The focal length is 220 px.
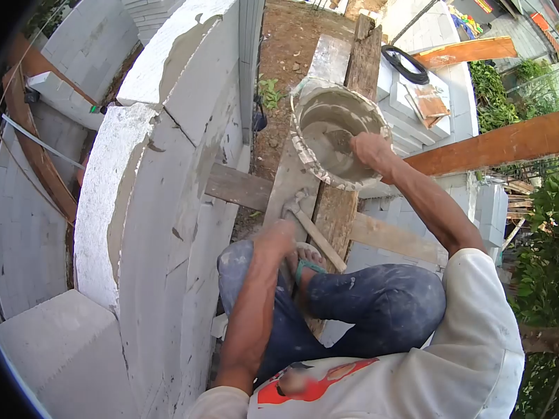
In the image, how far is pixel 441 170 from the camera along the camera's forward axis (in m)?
1.271

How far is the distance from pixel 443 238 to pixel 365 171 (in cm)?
33.3

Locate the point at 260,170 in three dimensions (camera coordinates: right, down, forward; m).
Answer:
(-0.222, -0.438, 2.409)

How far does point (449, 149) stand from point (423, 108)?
0.425m

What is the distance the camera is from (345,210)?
695mm

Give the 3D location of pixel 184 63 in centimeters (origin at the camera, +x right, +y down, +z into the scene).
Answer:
(-12.9, -18.9, 21.4)

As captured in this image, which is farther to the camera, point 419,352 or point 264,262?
point 264,262

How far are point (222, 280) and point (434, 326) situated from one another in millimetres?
396

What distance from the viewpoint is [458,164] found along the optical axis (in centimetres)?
112.1

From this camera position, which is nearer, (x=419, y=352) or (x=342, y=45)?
(x=419, y=352)

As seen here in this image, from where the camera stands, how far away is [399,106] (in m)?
1.191

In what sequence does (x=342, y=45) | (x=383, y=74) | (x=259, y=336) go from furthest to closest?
(x=383, y=74)
(x=342, y=45)
(x=259, y=336)

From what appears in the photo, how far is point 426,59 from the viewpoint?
4.610ft

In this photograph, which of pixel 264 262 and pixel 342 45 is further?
pixel 342 45

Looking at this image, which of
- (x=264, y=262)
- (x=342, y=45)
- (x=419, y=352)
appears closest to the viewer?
(x=419, y=352)

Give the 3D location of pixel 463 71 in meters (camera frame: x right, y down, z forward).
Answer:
(1.585, -1.239, 1.066)

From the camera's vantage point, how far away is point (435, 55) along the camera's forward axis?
132.9 cm

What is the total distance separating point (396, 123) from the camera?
4.739ft

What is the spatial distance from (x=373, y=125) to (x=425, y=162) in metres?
1.383

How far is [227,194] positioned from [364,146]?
1.550ft

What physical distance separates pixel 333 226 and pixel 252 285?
1.313 ft

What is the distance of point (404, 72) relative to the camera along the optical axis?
113.6 cm

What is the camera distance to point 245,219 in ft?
7.706
